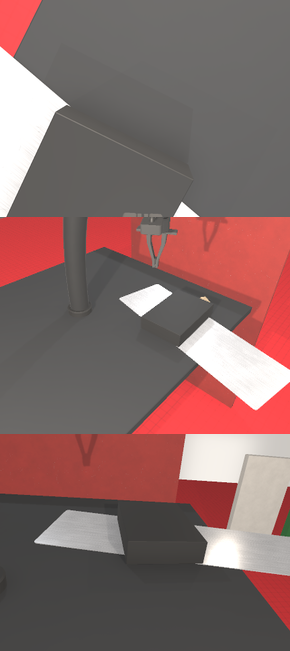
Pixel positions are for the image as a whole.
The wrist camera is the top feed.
**Work out how far the spot at (6, 105) is from the camera's viewpoint. Answer in millimeters.**
394

**What's the depth to the spot at (131, 167), in millimeters?**
352

**What's the camera's distance to the spot at (10, 67), in millimeters?**
388

**Let me know the depth of the spot at (88, 5). Answer in millimeters.**
378

**Distance of the spot at (207, 62) from the lens, in millimeters?**
386

**Straight-line distance, the spot at (10, 67) to the spot at (131, 167), in millimeters?**
181

**Give me the depth of the spot at (18, 87). Answer in millimeters.**
391

**how far away is the spot at (133, 11) from the camera in this shot
Answer in millimeters.**
378

